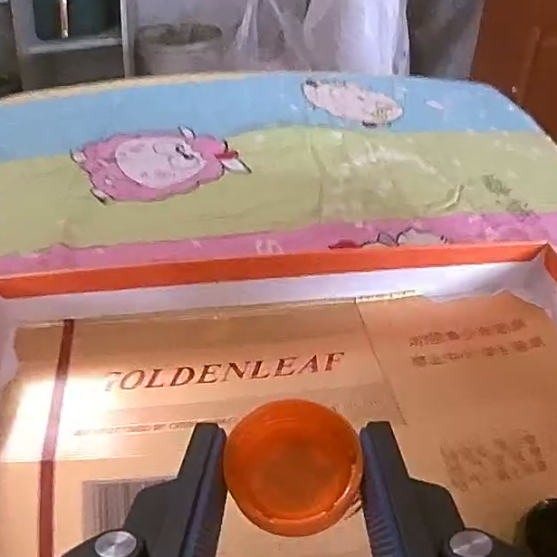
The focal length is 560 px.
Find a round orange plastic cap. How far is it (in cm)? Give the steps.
Position in the image: (292, 466)
Edges: (292, 398), (292, 537)
Apparent size = 537 - 398 = 139 px
Real size ≈ 3.1 cm
Depth = focal length · real size / apparent size = 560 · 3.1 / 139 = 12.5 cm
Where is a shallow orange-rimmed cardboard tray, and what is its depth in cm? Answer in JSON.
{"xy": [264, 269], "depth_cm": 26.8}
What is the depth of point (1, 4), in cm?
125.7
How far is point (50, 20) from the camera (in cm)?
138.8
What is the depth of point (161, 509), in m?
0.089
